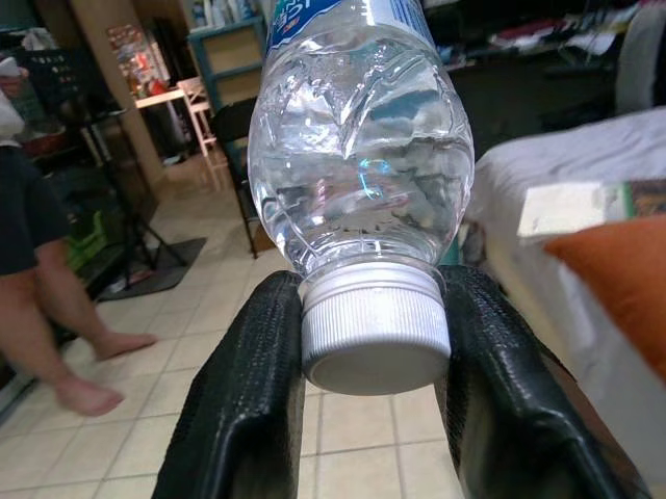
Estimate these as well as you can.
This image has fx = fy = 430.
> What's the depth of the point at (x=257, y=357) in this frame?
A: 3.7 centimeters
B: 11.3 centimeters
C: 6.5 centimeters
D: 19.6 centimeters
C: 6.5 centimeters
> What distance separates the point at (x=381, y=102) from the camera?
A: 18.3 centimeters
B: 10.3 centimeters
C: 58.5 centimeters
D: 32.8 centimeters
B: 10.3 centimeters
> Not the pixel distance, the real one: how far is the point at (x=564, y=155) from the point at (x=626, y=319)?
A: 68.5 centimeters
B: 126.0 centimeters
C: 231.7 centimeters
A: 68.5 centimeters
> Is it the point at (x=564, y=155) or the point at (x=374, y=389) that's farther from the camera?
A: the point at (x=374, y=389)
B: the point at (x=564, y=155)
B: the point at (x=564, y=155)
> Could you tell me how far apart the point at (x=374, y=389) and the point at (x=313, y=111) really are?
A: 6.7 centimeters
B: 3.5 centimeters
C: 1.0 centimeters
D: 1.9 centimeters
A: 6.7 centimeters
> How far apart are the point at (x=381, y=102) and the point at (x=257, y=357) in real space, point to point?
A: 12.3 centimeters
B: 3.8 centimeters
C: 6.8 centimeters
C: 6.8 centimeters
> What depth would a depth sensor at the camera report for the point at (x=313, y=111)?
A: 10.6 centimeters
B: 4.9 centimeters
A: 10.6 centimeters
